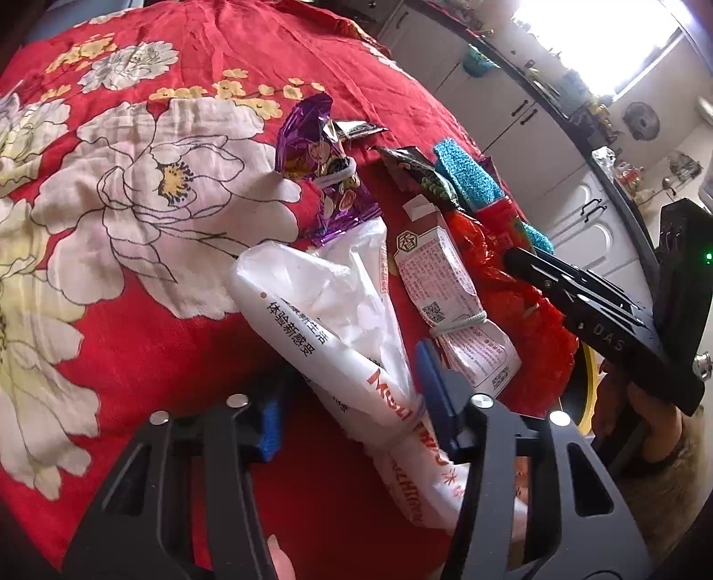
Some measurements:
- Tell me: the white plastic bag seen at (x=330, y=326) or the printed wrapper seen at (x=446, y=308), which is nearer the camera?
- the white plastic bag
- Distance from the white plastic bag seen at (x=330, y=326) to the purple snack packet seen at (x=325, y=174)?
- approx. 7.6 cm
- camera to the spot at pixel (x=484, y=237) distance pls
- approx. 16.9 cm
